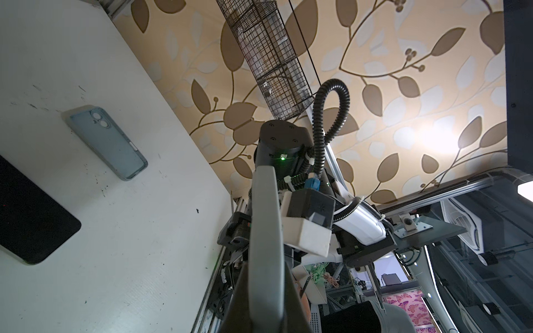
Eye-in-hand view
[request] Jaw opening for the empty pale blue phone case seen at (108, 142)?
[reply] I'd put it at 8.0 cm.
